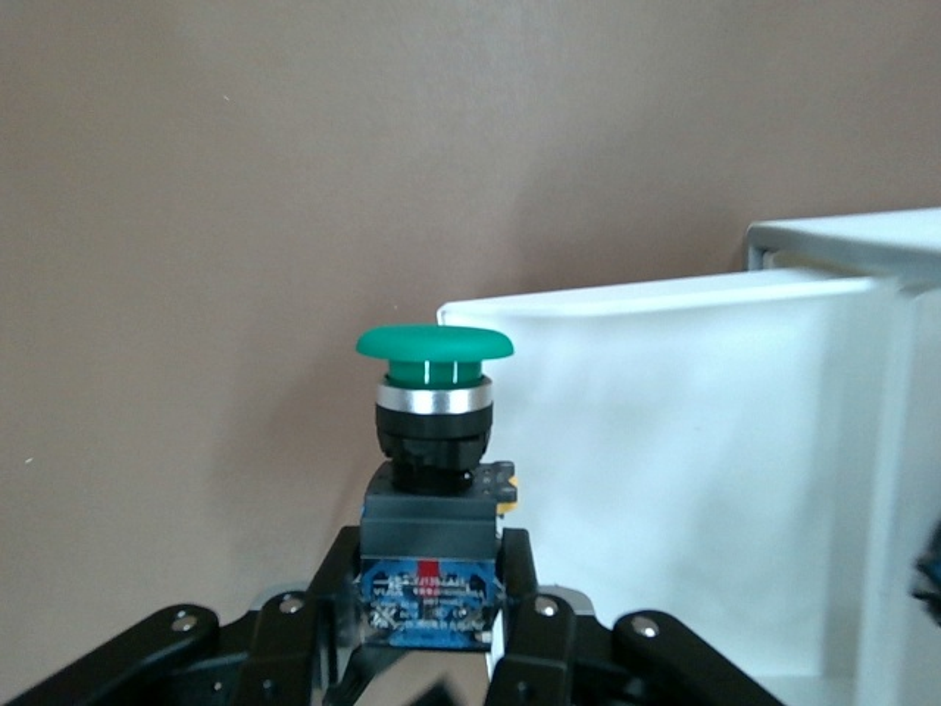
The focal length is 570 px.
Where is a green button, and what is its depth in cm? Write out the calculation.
Position in the image: (430, 356)
Endpoints: (369, 357), (506, 357)
Size in the image = 506 - 369 = 137 px
Real size: about 3.5 cm
Depth = focal length * real size / size in the image = 570 * 3.5 / 137 = 14.6 cm
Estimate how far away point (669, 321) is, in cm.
28.5
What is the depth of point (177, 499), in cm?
44.7
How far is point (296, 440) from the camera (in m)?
0.422
